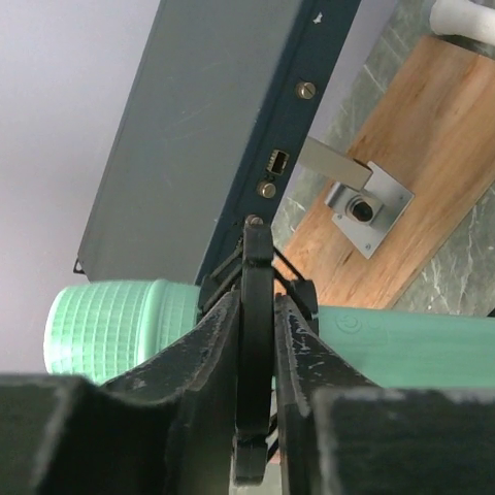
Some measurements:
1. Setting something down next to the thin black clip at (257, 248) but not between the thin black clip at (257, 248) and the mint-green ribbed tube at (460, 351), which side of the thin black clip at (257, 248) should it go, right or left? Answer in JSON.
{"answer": "left"}
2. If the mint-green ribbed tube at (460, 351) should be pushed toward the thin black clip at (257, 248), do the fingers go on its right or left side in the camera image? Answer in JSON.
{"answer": "right"}
